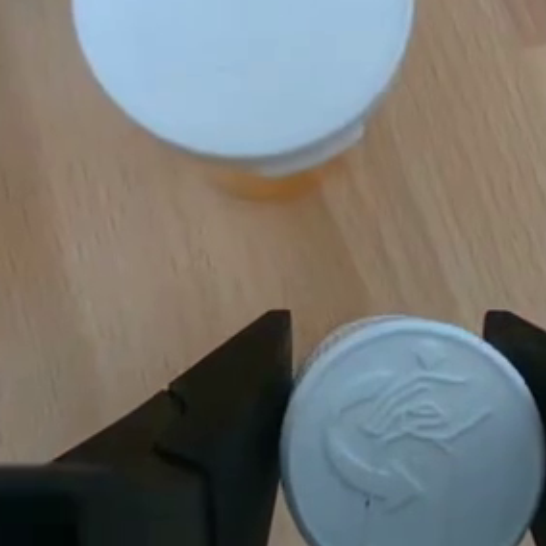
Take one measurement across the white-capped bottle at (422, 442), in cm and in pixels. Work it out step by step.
Actual size ≈ 3.5 cm
Edges: (281, 442), (545, 442)
Apparent size = 545 - 281 = 264 px
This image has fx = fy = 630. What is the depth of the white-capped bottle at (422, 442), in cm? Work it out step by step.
Depth = focal length · actual size / apparent size = 630 · 3.5 / 264 = 8.4 cm
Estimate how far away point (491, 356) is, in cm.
8.5
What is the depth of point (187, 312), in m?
0.153
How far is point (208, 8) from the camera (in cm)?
8.3
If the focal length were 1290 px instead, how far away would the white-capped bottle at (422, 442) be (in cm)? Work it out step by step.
Depth = focal length · actual size / apparent size = 1290 · 3.5 / 264 = 17.1 cm
